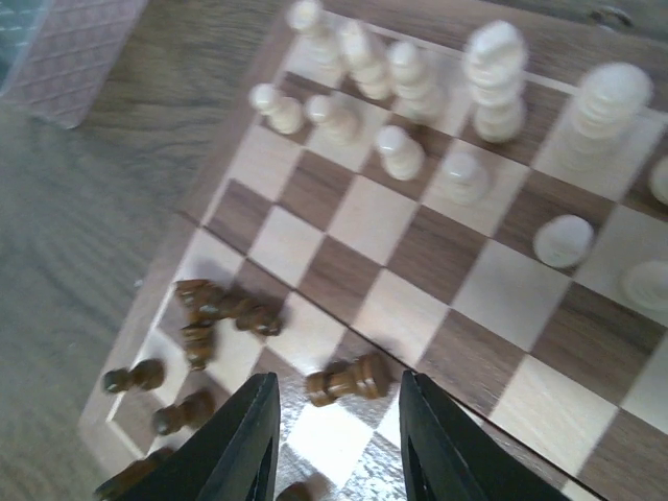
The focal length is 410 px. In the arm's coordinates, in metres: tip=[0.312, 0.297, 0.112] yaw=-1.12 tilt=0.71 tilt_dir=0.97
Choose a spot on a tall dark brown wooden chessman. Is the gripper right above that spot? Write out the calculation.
Tall dark brown wooden chessman: pixel (365, 378)
Spot straight below the gripper: (409, 365)
Error right in the picture ≈ -0.013 m
Error up in the picture ≈ -0.004 m
Picture right, in the arm's axes = (cos(yaw), sin(yaw)) = (cos(-1.12), sin(-1.12)) = (0.436, -0.900)
Picture up, in the arm's axes = (-sin(yaw), cos(yaw)) = (0.900, 0.436)
Move = error right × picture right + error up × picture up = -0.013 × (0.436, -0.900) + (-0.004) × (0.900, 0.436) = (-0.009, 0.010) m
New position = tip + move = (0.312, 0.297) + (-0.009, 0.010) = (0.303, 0.307) m
Length of the move = √((-0.009)² + 0.010²) = 0.013 m
Lined up (within 0.02 m)? 0.013 < 0.02, so yes
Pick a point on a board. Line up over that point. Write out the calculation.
Board: pixel (372, 263)
Spot straight below the gripper: (409, 365)
Error right in the picture ≈ -0.015 m
Error up in the picture ≈ 0.041 m
Picture right, in the arm's axes = (cos(yaw), sin(yaw)) = (cos(-1.12), sin(-1.12)) = (0.436, -0.900)
Picture up, in the arm's axes = (-sin(yaw), cos(yaw)) = (0.900, 0.436)
Move = error right × picture right + error up × picture up = -0.015 × (0.436, -0.900) + 0.041 × (0.900, 0.436) = (0.030, 0.031) m
New position = tip + move = (0.312, 0.297) + (0.030, 0.031) = (0.342, 0.328) m
Length of the move = √(0.030² + 0.031²) = 0.043 m
Lined up to begin with (within 0.02 m)? 0.043 ≥ 0.02, so no
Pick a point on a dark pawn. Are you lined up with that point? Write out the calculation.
Dark pawn: pixel (147, 375)
Spot straight below the gripper: (409, 365)
Error right in the picture ≈ -0.130 m
Error up in the picture ≈ -0.010 m
Picture right, in the arm's axes = (cos(yaw), sin(yaw)) = (cos(-1.12), sin(-1.12)) = (0.436, -0.900)
Picture up, in the arm's axes = (-sin(yaw), cos(yaw)) = (0.900, 0.436)
Move = error right × picture right + error up × picture up = -0.130 × (0.436, -0.900) + (-0.010) × (0.900, 0.436) = (-0.066, 0.113) m
New position = tip + move = (0.312, 0.297) + (-0.066, 0.113) = (0.246, 0.410) m
Length of the move = √((-0.066)² + 0.113²) = 0.131 m
Lined up (within 0.02 m)? 0.131 ≥ 0.02, so no
